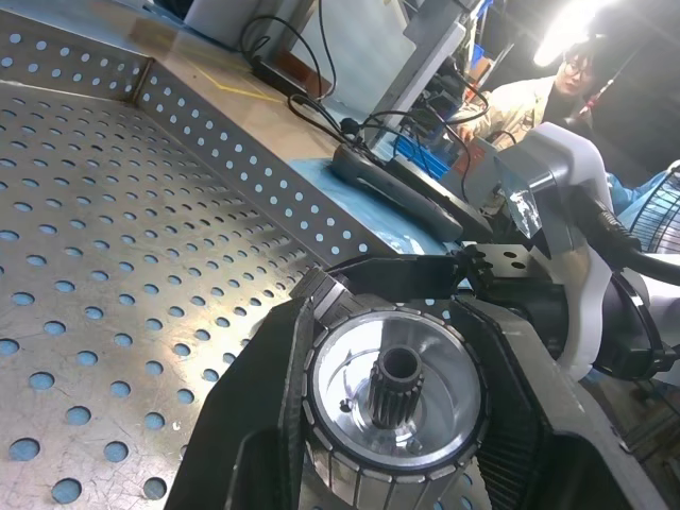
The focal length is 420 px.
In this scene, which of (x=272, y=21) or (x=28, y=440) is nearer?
(x=28, y=440)

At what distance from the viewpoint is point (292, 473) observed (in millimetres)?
62

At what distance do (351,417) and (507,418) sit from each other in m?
0.027

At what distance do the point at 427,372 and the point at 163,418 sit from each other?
0.356 feet

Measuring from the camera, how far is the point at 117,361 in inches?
6.07

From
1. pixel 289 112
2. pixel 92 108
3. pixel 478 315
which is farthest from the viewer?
pixel 289 112

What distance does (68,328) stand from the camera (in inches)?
6.03

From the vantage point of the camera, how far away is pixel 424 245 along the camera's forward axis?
0.494 meters

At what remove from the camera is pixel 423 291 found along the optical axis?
21.0cm

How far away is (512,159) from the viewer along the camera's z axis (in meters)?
0.171

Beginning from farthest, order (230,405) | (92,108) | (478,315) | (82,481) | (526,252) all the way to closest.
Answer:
(92,108)
(526,252)
(82,481)
(478,315)
(230,405)

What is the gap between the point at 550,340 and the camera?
0.175 metres

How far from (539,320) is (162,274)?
0.175m

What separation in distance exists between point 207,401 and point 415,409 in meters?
0.037

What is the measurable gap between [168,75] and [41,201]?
16.8 cm

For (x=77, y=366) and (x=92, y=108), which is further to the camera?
(x=92, y=108)

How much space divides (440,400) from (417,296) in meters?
0.135

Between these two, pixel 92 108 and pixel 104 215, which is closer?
pixel 104 215

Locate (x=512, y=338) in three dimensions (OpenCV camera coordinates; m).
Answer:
(0.030, 0.014, 0.073)

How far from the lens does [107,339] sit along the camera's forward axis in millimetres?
159

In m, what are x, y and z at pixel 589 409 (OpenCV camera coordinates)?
(0.037, 0.022, 0.060)

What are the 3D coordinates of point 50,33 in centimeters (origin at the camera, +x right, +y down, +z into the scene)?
(-17.6, -14.0, 25.0)

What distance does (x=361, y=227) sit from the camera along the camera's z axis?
309 millimetres
